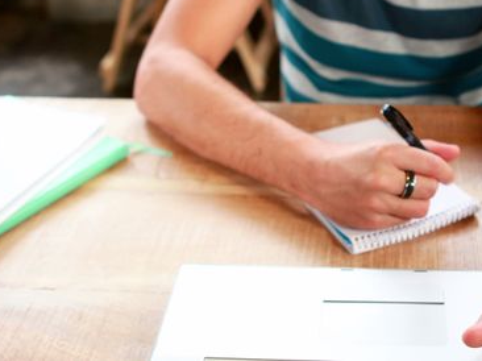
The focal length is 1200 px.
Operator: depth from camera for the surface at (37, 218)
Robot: Roughly 45.3in
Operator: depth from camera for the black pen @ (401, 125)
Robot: Roughly 47.9in
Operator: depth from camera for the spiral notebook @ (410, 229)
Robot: Roughly 44.8in
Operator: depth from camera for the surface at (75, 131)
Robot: Roughly 49.2in
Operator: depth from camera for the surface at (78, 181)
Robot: Roughly 47.1in
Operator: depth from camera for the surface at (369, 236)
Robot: Roughly 44.3in
